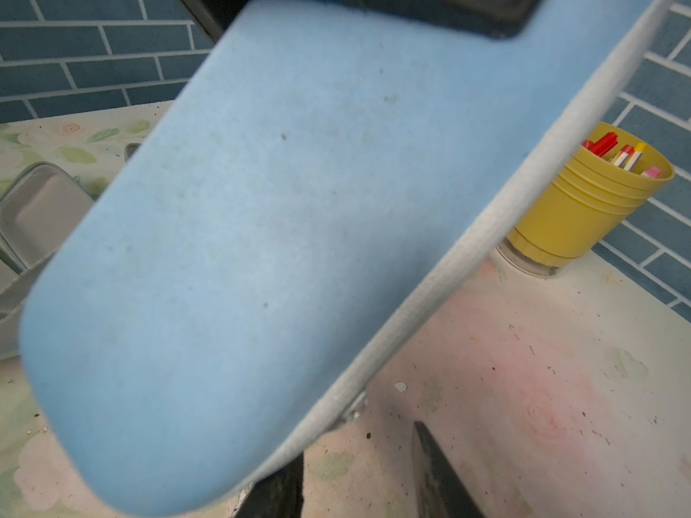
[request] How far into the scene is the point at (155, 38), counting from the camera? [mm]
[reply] 503 mm
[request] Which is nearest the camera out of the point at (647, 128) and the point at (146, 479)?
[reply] the point at (146, 479)
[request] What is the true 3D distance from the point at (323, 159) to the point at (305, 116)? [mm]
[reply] 11 mm
